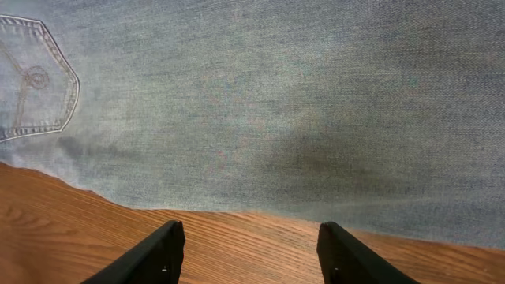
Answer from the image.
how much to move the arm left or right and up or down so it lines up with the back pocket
23.8 cm left and 1.3 cm up
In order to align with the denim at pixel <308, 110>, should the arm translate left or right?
right
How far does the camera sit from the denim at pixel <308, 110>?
approximately 19.0 cm
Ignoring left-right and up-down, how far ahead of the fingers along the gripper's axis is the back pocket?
approximately 21.2 cm
